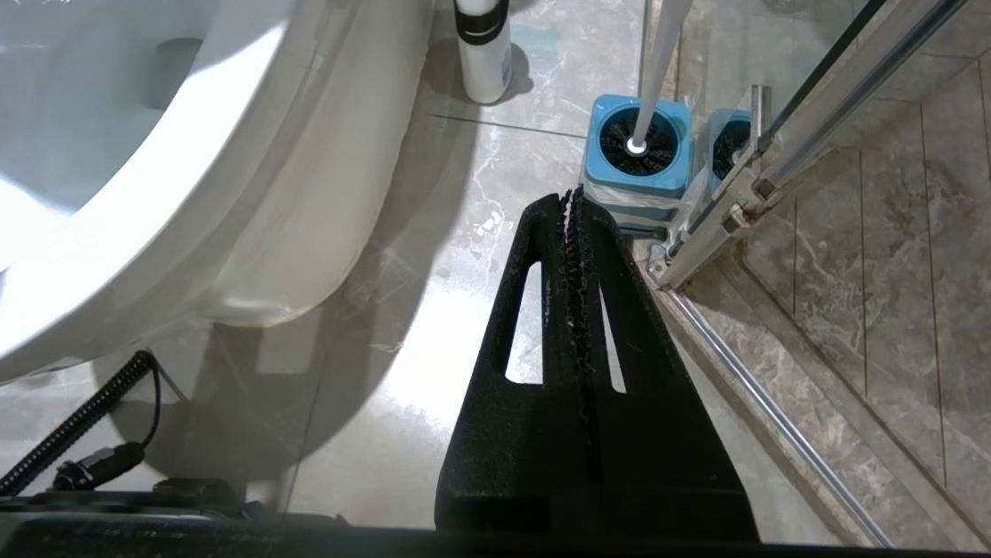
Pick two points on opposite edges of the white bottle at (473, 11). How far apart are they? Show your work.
True size ≈ 5.5 cm
Opposite edges: (455, 13), (508, 10)
Apparent size = sqrt((508 - 455)^2 + (13 - 10)^2) = 53 px
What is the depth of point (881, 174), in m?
0.685
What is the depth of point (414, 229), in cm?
70.2
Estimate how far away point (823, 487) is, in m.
0.553
